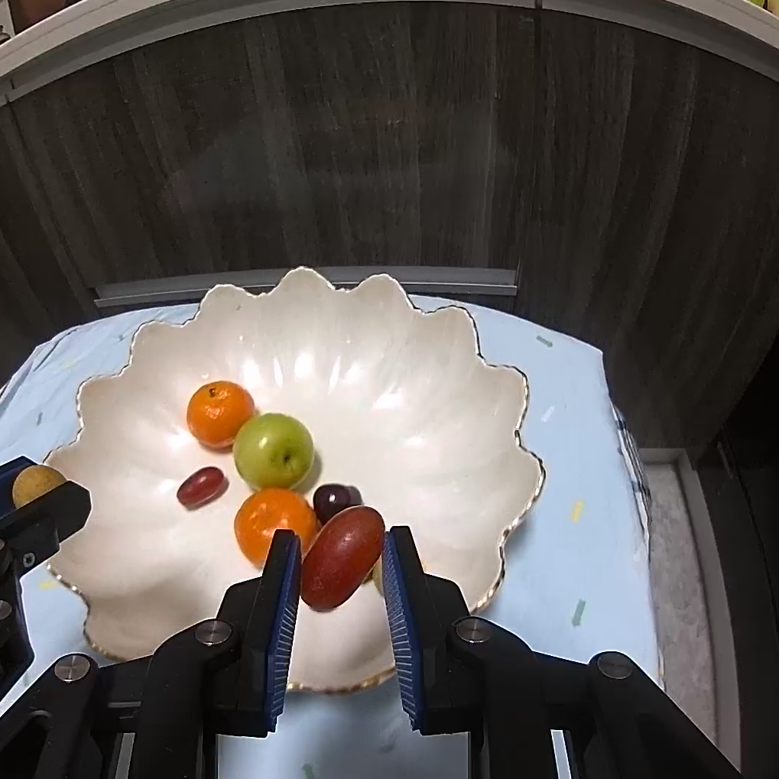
Which side edge of the frame is the green apple farthest from: right or left?
Right
Before grasping, the arm should get the green apple into the image centre. Should the camera yaw left or right?
Left
A robot must reject the incorrect claim about distance to the camera. Which does it reject: the red oval fruit at (348, 546) is nearer or the green apple is nearer?
The green apple is nearer
